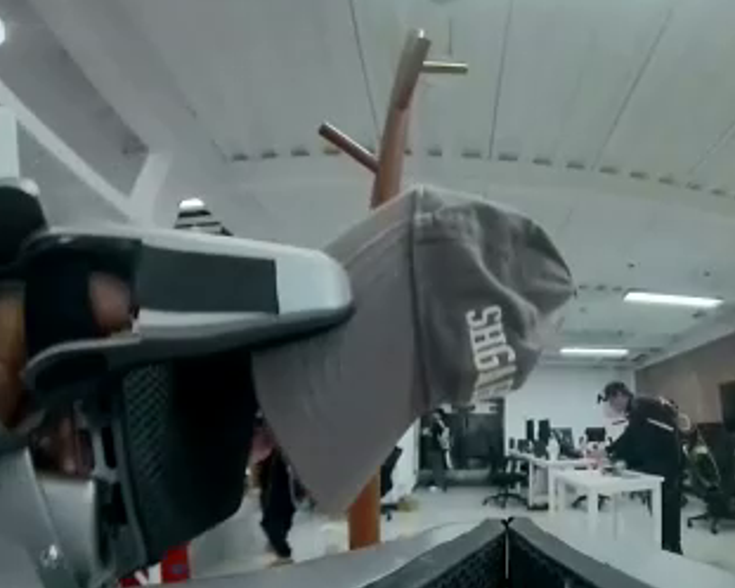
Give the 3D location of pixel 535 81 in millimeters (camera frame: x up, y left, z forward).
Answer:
(957, -644, 1345)

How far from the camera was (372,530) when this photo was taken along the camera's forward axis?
0.828 ft

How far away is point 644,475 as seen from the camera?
150.9 cm

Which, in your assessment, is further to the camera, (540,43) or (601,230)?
(601,230)

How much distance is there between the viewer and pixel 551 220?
222.6 centimetres

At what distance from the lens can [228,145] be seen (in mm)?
2149

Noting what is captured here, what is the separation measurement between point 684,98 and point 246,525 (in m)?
4.064

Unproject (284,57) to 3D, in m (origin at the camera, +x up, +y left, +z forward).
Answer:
(1.029, 0.418, 1.549)

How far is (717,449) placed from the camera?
1.718 meters

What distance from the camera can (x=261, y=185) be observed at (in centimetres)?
215.6

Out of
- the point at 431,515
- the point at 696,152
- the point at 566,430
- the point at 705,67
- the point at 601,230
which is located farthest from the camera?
the point at 431,515

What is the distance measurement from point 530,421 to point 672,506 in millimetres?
2195

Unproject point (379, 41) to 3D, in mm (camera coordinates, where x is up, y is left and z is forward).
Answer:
(1034, 18, 1389)

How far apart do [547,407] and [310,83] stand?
371.9cm

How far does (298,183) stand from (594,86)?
5.190 feet

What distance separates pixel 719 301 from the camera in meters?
2.114

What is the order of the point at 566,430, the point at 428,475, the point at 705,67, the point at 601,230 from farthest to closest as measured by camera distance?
1. the point at 428,475
2. the point at 566,430
3. the point at 601,230
4. the point at 705,67

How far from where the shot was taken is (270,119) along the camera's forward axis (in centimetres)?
191.6

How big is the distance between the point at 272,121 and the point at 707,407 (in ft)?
15.435

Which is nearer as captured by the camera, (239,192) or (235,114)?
(235,114)

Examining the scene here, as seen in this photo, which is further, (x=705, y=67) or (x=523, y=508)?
(x=523, y=508)

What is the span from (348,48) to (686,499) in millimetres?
4770

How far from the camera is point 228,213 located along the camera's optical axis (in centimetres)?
239.2
